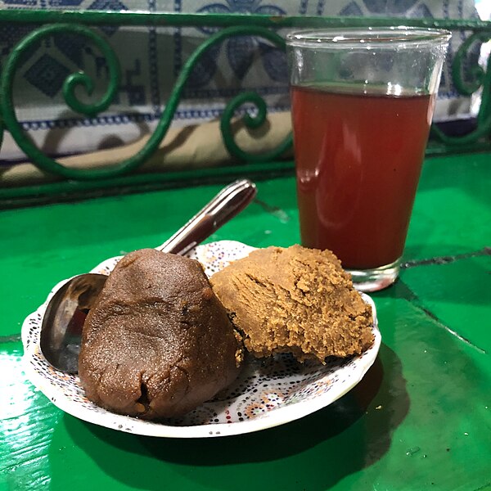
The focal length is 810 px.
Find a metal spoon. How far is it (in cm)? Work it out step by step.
Pixel: (92, 284)
Opposite edges: (39, 344), (252, 182)
Size in pixels = √((252 - 39)² + (344 - 182)²) = 268 px
Physical size ≈ 10.6 cm
Depth = focal length × physical size / size in pixels = 810 × 10.6 / 268 = 32.0 cm
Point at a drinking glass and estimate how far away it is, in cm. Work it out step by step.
Pixel: (362, 139)
Opposite edges: (355, 284), (367, 29)
Size in pixels = √((367 - 355)² + (284 - 29)²) = 255 px
Physical size ≈ 11.1 cm
Depth = focal length × physical size / size in pixels = 810 × 11.1 / 255 = 35.3 cm
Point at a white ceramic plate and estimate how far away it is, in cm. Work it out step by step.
Pixel: (236, 403)
Opposite edges: (27, 373), (358, 380)
Size in pixels = √((358 - 27)² + (380 - 373)²) = 331 px
Physical size ≈ 11.9 cm
Depth = focal length × physical size / size in pixels = 810 × 11.9 / 331 = 29.1 cm
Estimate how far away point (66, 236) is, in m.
0.436
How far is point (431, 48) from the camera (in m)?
0.338
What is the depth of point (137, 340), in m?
0.281
